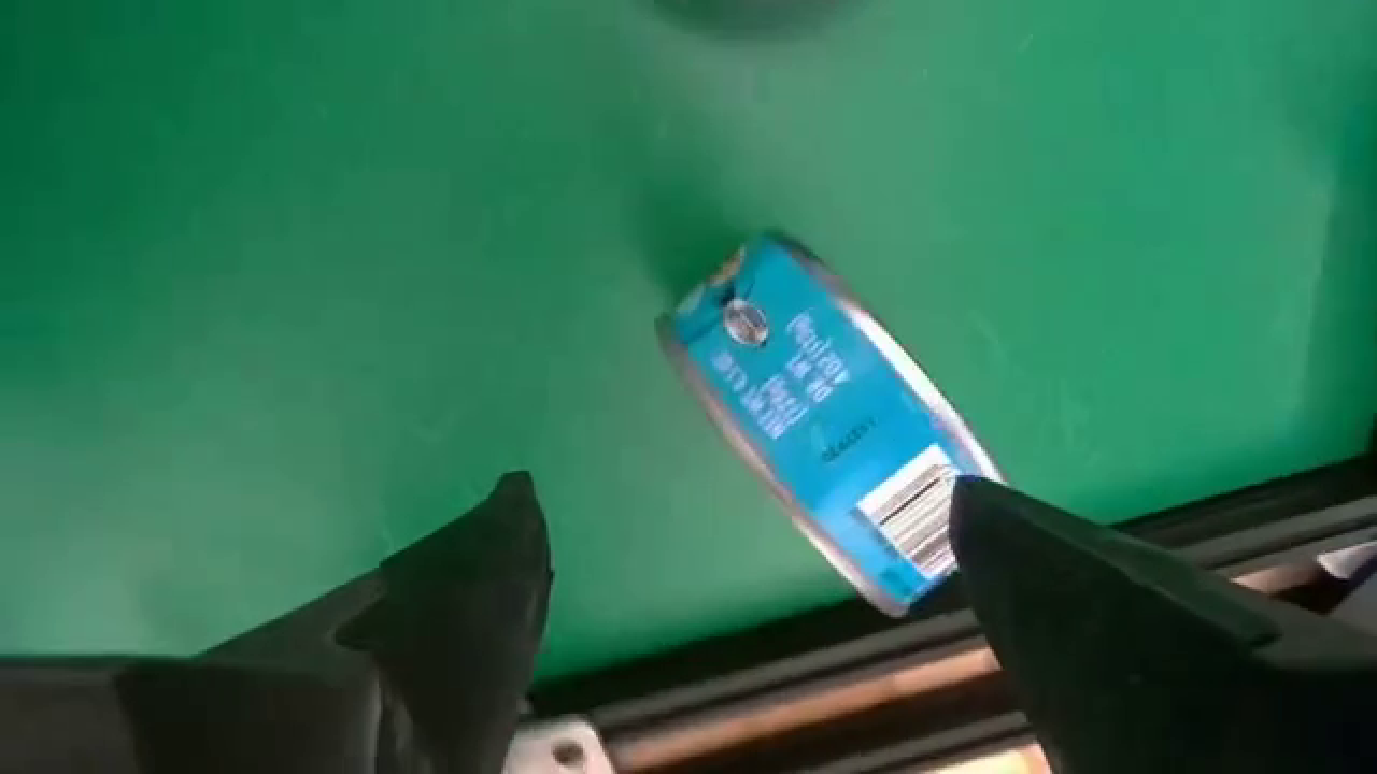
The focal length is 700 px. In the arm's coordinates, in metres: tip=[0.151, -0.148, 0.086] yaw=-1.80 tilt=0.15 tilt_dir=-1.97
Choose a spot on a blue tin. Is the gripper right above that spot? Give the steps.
Blue tin: at (827, 422)
Going straight down, the gripper lands at: (740, 453)
Error right in the image ~ 0.015 m
Error up in the image ~ 0.008 m
Image right, in the arm's axes = (cos(yaw), sin(yaw)) = (cos(-1.80), sin(-1.80)) = (-0.227, -0.974)
Image up, in the arm's axes = (-sin(yaw), cos(yaw)) = (0.974, -0.227)
Move = error right * image right + error up * image up = 0.015 * (-0.227, -0.974) + 0.008 * (0.974, -0.227) = (0.004, -0.016) m
Target = tip + move = (0.151, -0.148) + (0.004, -0.016) = (0.155, -0.164) m
Distance to move = sqrt(0.004**2 + (-0.016)**2) = 0.016 m
Lined up (within 0.02 m)? 0.016 < 0.02, so yes
